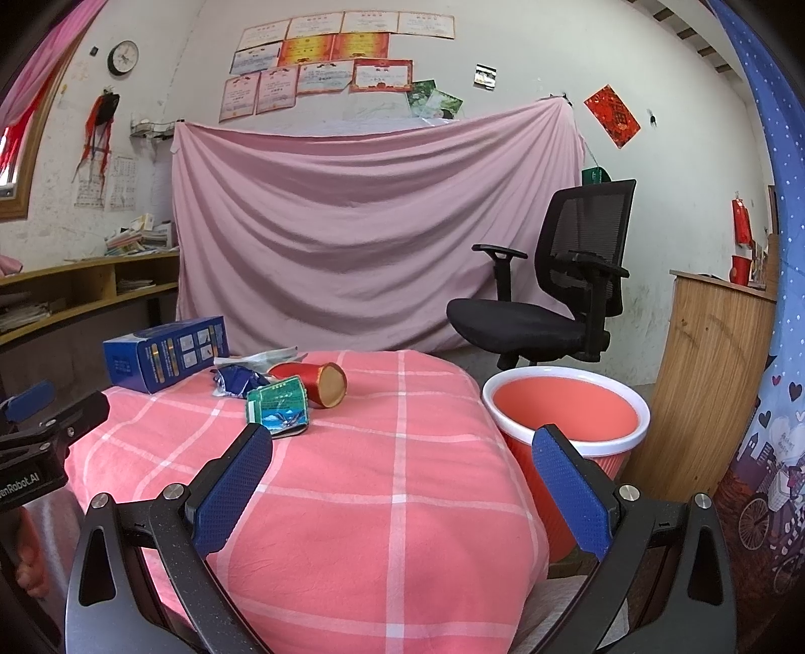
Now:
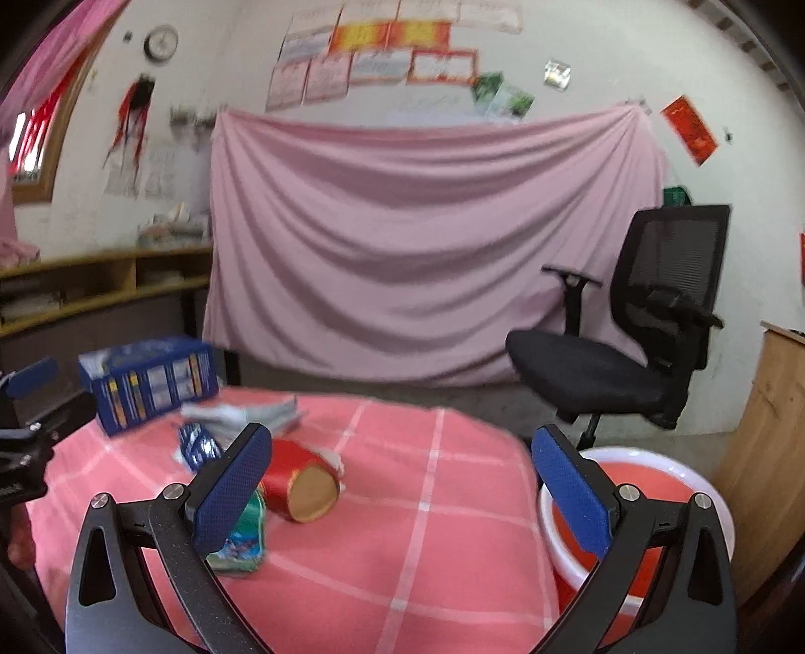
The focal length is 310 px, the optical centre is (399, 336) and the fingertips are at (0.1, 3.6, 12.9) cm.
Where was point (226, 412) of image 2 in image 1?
[249, 358]
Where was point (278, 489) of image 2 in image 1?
[311, 382]
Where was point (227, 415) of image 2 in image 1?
[251, 360]
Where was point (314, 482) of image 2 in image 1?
[332, 377]
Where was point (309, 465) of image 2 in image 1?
[327, 365]
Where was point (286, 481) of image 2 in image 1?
[315, 375]
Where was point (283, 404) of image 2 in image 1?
[289, 349]
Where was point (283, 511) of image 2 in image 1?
[315, 398]
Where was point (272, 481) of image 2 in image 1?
[306, 378]
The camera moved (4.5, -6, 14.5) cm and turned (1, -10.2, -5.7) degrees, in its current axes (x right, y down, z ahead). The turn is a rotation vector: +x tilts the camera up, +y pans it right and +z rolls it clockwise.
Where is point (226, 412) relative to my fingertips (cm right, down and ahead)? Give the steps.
Match in image 1: (249, 358)
Lens distortion: too large to triangulate
Depth by eye ~ 29.0 cm
Right of the camera ~ -18.7 cm
Down from the camera ~ 8.2 cm
Offset = (right, down, depth) - fingertips = (-18.7, 8.2, 29.0) - (0.1, 3.6, 12.9) = (-18.8, 4.6, 16.1) cm
Would closing now pinch that exact spot? no
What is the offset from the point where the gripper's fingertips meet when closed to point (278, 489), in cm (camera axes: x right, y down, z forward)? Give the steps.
Match in image 1: (311, 382)
Lens distortion: too large to triangulate
Depth by eye ~ 18.9 cm
Right of the camera ~ -8.6 cm
Down from the camera ~ 10.9 cm
Offset = (right, down, depth) - fingertips = (-8.6, 10.9, 18.9) - (0.1, 3.6, 12.9) = (-8.7, 7.3, 6.0) cm
Would closing now pinch that exact spot? no
